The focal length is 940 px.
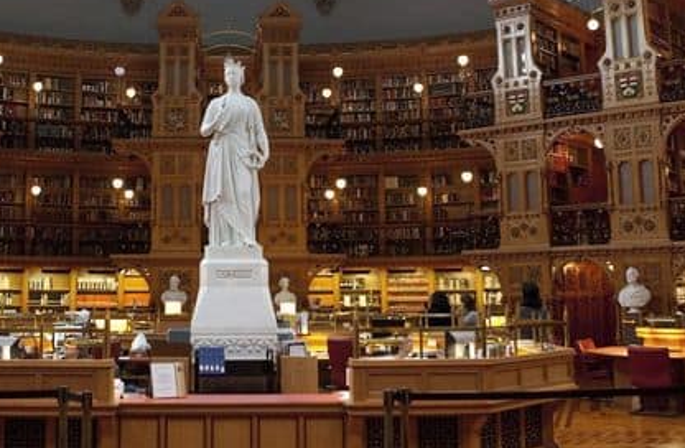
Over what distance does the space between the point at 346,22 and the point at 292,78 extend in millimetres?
3724

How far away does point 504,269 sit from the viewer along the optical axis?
19.2 meters

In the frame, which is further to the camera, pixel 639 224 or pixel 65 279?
pixel 65 279

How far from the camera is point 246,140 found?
32.9 feet

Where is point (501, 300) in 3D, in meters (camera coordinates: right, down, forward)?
(3.19, 1.53, 19.78)

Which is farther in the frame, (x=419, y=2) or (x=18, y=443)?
(x=419, y=2)

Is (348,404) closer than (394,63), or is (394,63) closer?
(348,404)

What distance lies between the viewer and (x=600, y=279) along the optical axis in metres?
19.4

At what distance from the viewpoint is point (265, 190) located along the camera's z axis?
20.3 m

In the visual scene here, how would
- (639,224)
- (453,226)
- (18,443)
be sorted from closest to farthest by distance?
(18,443) < (639,224) < (453,226)

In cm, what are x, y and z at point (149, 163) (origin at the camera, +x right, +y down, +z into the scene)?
(-427, -132, 2036)

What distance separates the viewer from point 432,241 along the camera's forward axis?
2142 cm

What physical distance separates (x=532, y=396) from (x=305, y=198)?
48.0 ft

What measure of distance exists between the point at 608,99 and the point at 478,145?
3.33 m

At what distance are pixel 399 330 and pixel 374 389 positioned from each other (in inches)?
59.9

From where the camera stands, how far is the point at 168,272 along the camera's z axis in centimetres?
1997

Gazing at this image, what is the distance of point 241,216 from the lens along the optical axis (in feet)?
32.4

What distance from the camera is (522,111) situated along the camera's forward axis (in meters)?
19.1

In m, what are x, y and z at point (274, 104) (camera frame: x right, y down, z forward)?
(-1.50, -2.63, 20.45)

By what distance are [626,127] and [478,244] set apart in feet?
13.2

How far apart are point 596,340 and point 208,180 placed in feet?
38.3

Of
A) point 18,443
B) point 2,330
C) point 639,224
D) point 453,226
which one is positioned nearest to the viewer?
point 18,443

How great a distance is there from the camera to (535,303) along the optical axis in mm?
15843
